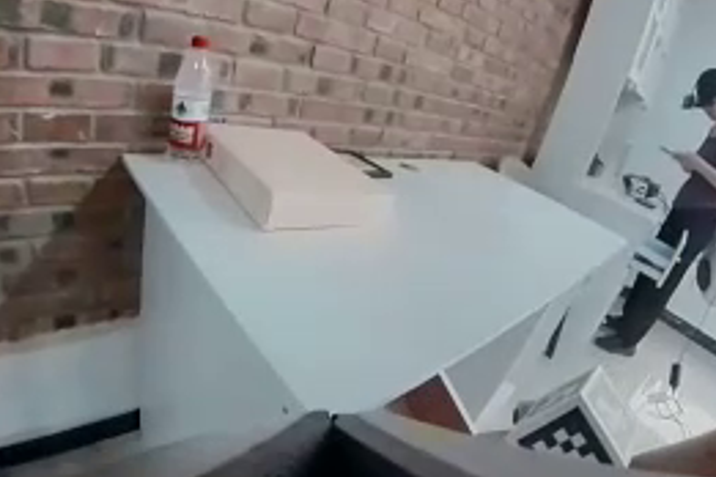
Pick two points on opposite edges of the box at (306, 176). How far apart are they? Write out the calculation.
Real size ≈ 25.3 cm
Edges: (218, 176), (363, 176)
Apparent size = 363 - 218 = 145 px
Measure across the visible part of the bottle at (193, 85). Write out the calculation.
Real size ≈ 21.5 cm
Edges: (185, 158), (199, 35)
Apparent size = sqrt((199 - 185)^2 + (158 - 35)^2) = 124 px
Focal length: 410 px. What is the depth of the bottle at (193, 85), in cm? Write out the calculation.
Distance = focal length * real size / apparent size = 410 * 21.5 / 124 = 71.1 cm
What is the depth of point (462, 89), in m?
1.307
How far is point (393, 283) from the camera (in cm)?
55.8
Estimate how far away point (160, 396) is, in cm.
76.0
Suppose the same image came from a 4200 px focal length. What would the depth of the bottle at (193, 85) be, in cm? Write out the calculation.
Distance = focal length * real size / apparent size = 4200 * 21.5 / 124 = 728.2 cm
